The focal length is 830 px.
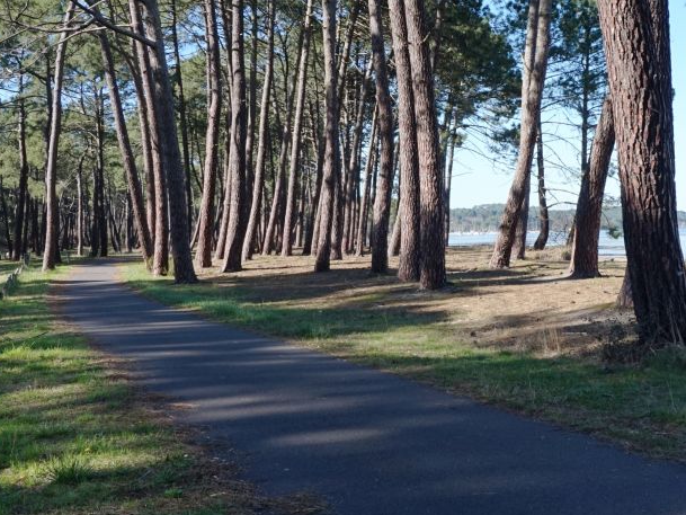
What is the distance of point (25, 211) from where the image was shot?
168ft

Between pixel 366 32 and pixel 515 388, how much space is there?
25470 mm

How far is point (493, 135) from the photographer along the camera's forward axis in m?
35.6

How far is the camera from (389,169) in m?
20.9

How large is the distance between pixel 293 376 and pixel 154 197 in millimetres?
24147

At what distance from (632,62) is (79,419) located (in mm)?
5842

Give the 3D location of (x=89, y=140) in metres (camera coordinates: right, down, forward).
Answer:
(-15.04, -7.18, 52.55)

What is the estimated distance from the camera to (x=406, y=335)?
36.5 ft

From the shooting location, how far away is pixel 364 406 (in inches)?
278

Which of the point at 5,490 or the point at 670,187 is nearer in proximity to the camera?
the point at 5,490

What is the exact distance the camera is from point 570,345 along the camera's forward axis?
8.96m

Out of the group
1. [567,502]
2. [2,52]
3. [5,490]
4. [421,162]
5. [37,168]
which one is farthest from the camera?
[37,168]

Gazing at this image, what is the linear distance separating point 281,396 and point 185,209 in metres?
15.6

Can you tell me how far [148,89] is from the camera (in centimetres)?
2884

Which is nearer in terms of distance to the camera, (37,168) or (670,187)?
(670,187)

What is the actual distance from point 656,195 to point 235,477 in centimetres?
484

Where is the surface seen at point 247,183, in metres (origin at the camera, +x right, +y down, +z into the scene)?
(-3.12, -2.55, 28.62)

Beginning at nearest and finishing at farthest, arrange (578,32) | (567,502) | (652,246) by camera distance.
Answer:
(567,502) → (652,246) → (578,32)

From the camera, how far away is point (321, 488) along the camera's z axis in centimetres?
497

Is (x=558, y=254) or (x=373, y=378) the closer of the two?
(x=373, y=378)

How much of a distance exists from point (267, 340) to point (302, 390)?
3708mm

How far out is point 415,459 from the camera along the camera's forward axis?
5.42 m

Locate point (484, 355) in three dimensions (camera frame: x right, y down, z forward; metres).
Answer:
(1.59, 1.08, 9.10)
